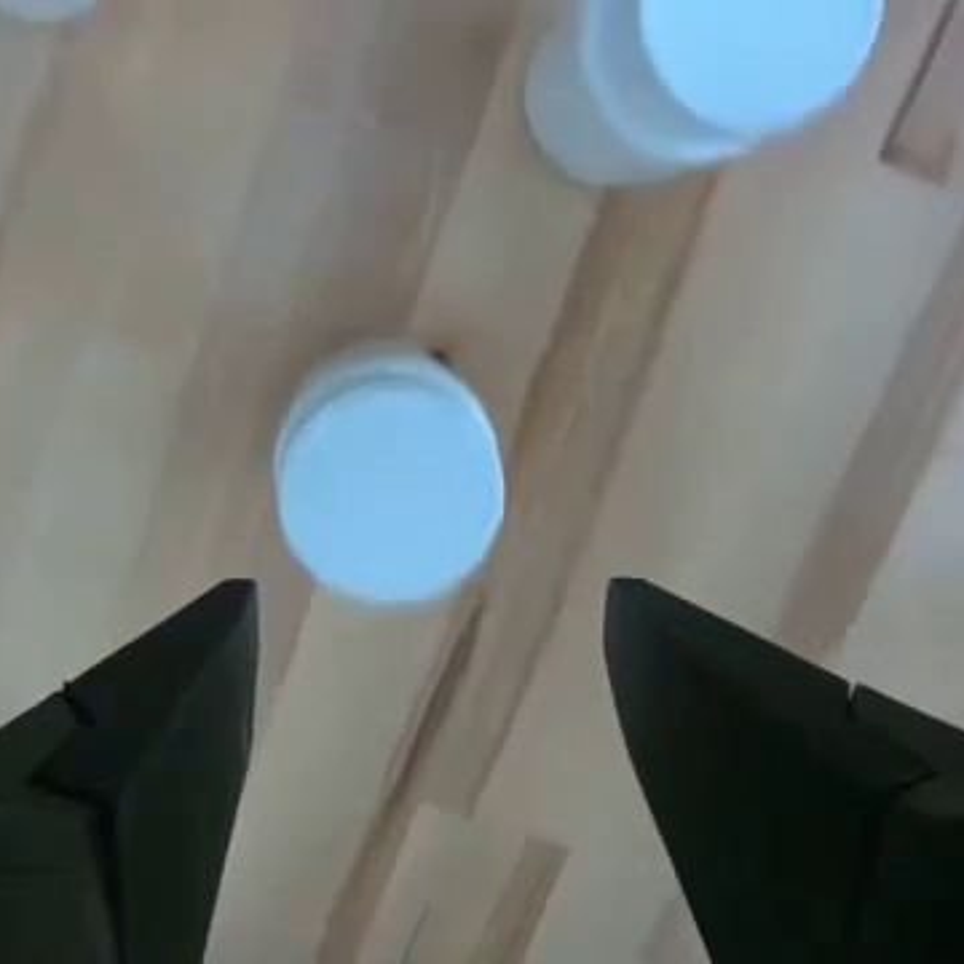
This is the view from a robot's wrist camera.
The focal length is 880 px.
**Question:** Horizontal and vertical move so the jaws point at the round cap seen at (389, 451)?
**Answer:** The offset is 0.007 metres to the left and 0.013 metres up.

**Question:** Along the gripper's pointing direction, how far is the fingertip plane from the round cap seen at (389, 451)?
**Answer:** Approximately 0.030 metres.

